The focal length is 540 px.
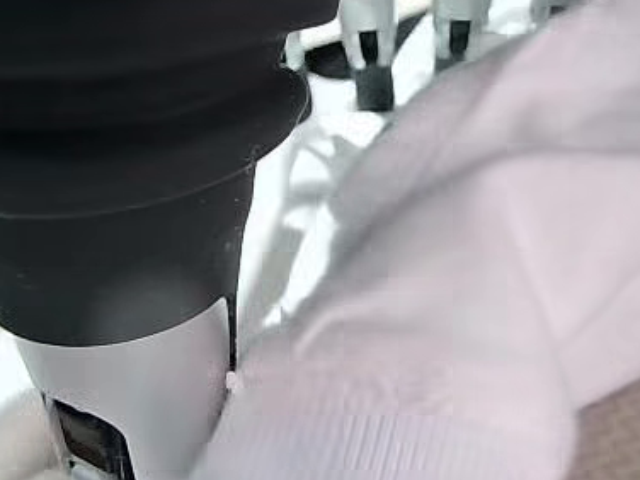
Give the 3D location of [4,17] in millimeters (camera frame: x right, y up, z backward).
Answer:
(-26, 18, -48)

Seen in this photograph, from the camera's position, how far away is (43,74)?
51 millimetres

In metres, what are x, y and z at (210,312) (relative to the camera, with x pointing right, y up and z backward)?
(-0.013, -0.009, -0.068)

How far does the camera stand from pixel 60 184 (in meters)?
0.05

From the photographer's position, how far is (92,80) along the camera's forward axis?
1.97 inches

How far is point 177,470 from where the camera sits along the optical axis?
7.4cm

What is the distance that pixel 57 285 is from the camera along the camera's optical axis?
0.198 feet

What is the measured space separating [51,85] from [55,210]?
0.44 inches

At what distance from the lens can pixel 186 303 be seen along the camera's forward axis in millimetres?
66

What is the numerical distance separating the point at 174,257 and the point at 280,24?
28mm

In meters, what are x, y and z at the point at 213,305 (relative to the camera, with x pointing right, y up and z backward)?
(-0.013, -0.008, -0.068)

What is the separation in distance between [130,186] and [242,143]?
0.01 meters

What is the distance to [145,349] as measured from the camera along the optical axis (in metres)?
0.07

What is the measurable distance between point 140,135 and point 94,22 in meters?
0.01

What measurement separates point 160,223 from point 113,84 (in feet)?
0.05

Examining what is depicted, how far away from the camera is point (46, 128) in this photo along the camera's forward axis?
5.2 centimetres

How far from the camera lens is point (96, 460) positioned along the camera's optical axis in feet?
0.25
